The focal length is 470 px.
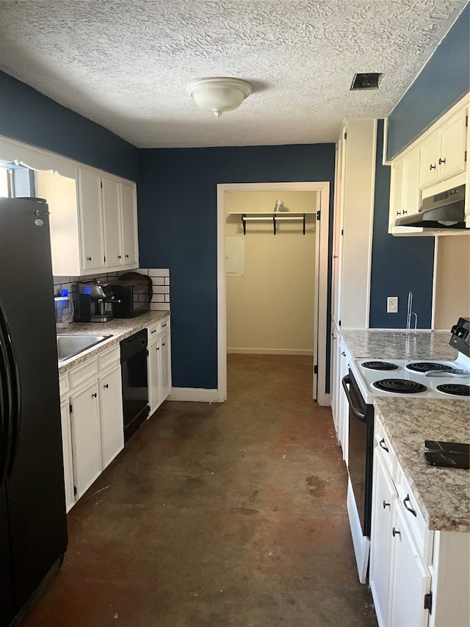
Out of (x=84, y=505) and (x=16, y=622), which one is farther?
(x=84, y=505)

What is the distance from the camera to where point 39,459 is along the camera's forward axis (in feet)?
6.54

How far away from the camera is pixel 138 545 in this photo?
241 centimetres

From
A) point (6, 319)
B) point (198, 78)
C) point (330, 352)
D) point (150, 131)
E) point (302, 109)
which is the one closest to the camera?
point (6, 319)

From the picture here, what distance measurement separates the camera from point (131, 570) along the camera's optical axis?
7.30 feet

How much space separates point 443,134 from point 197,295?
9.28 feet

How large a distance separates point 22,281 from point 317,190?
3.01 meters

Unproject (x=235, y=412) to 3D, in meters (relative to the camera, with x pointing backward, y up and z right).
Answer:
(-4.30, -0.91, 0.00)

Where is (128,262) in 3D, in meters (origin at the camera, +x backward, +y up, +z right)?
(-4.25, 0.46, -0.96)

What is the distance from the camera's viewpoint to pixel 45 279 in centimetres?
201

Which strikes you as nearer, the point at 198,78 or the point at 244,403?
the point at 198,78

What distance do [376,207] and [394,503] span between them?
231cm

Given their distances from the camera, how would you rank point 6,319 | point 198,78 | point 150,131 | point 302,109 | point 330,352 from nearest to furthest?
point 6,319, point 198,78, point 302,109, point 150,131, point 330,352

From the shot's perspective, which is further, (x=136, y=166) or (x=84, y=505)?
(x=136, y=166)

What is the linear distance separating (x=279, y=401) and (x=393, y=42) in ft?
10.7

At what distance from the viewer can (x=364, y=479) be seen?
2.00 m

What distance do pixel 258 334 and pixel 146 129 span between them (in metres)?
3.42

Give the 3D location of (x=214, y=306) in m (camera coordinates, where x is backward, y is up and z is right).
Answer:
(-4.49, 0.06, -0.20)

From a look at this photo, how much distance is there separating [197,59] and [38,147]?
1108mm

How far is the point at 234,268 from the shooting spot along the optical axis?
6.32 metres

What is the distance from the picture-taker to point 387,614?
162cm

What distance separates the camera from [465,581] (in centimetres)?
113

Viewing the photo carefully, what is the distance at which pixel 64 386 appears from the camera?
245cm
